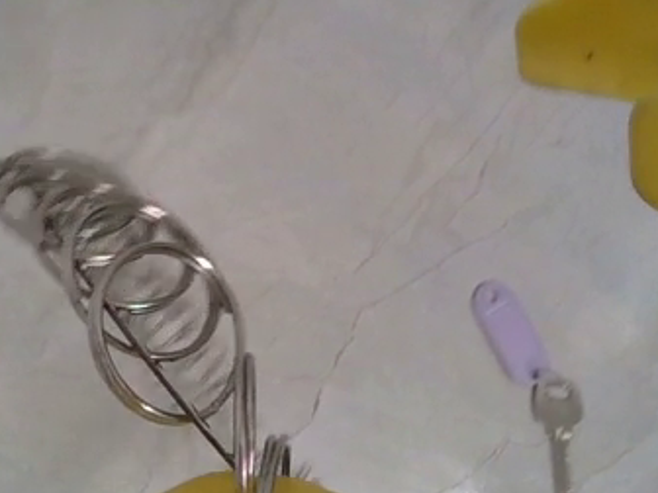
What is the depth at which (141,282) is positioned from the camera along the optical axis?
30.6 cm

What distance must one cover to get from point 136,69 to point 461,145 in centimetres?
15.8

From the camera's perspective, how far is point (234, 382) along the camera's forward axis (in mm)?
304

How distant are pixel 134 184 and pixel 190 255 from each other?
0.039 meters

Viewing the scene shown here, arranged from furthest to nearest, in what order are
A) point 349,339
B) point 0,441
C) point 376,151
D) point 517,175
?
point 517,175, point 376,151, point 349,339, point 0,441

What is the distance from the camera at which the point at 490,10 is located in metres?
0.406

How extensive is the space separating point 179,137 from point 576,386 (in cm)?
21.1

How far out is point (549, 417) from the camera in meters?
0.355

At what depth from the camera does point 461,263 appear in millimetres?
360

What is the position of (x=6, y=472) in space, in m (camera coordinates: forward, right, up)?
(0.269, -0.117, -0.082)

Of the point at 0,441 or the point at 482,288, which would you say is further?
the point at 482,288

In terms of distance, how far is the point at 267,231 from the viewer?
0.330m

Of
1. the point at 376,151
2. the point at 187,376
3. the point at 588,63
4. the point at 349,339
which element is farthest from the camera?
the point at 376,151

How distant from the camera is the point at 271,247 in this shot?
0.329m

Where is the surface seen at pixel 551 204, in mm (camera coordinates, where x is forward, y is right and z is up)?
(387, 107, 21)

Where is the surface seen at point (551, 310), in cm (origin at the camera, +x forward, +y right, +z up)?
(37.0, 10.2, -2.9)

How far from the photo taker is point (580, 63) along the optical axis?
0.545ft

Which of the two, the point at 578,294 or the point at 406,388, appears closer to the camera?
the point at 406,388

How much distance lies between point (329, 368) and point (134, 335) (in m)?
0.083

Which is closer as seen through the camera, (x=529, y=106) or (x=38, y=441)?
(x=38, y=441)

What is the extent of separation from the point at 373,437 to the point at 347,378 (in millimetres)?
26

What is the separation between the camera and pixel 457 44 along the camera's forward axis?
1.288ft

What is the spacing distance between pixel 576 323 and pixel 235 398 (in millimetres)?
170
